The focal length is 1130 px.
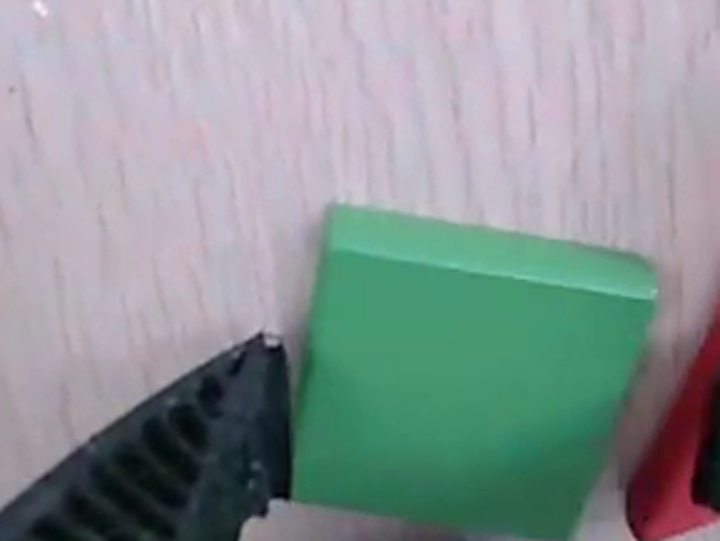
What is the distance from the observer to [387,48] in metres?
0.115

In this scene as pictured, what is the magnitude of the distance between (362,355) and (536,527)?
32 mm

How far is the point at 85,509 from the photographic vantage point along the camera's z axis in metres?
0.101

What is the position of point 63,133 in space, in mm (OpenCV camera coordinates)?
(-31, -15, 119)

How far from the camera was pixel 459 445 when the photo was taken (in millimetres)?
130

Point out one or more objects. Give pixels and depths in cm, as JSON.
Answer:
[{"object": "green square", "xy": [467, 365], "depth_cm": 12.5}]

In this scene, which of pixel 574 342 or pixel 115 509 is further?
pixel 574 342

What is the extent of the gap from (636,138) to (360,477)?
0.050 meters

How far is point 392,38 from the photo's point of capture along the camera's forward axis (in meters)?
0.115

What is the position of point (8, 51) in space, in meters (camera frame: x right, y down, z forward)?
(-0.036, -0.023, 0.115)

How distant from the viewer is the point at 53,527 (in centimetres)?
9.9

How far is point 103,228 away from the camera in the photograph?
125mm

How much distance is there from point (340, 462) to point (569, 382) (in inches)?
1.09

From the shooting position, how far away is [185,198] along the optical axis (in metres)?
0.123

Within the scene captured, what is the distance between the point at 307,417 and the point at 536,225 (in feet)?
0.110

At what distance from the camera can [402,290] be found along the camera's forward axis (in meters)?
0.120

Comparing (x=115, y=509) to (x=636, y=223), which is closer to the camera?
(x=115, y=509)
